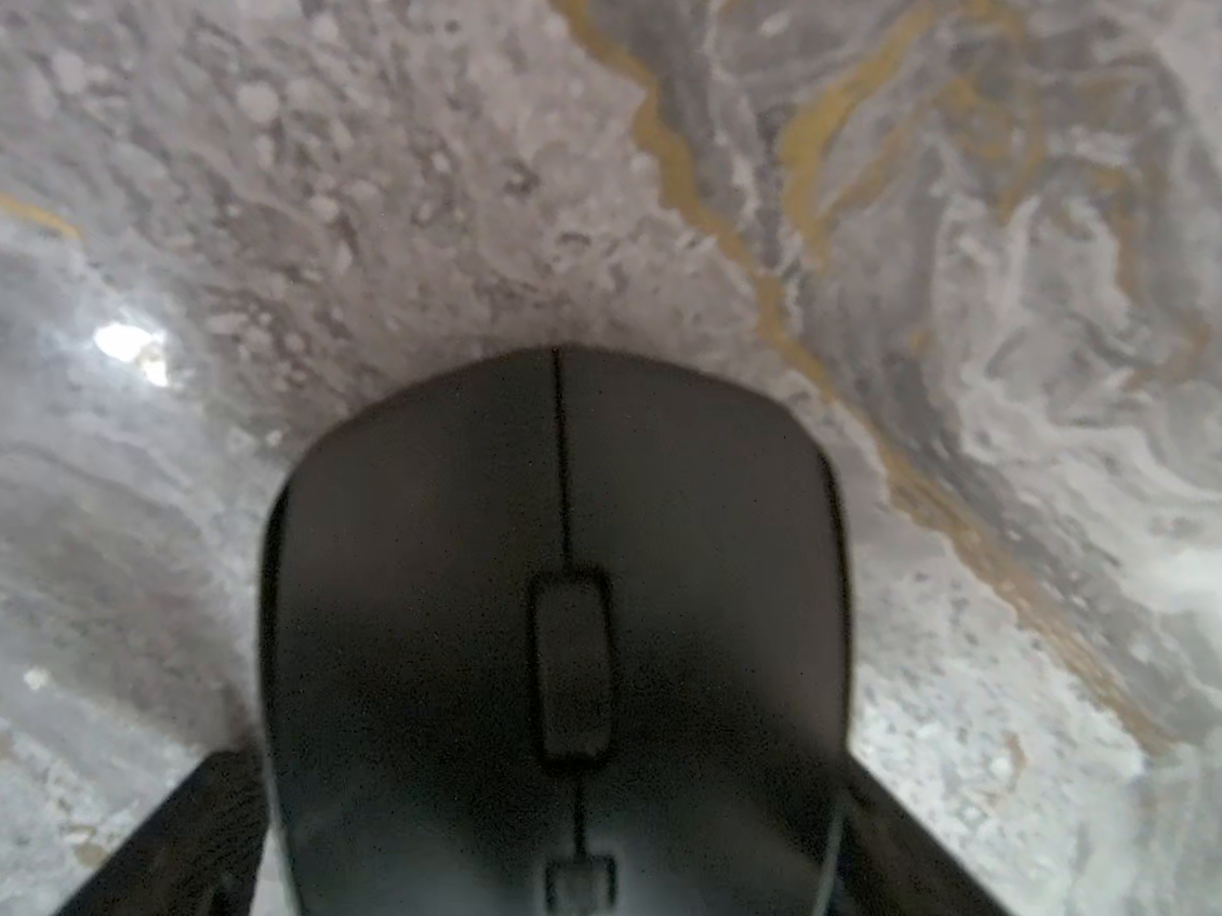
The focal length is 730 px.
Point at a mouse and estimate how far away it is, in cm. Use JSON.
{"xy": [559, 589], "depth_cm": 6.1}
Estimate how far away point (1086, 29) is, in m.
0.06
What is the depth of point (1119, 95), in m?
0.07
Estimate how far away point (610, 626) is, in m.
0.06
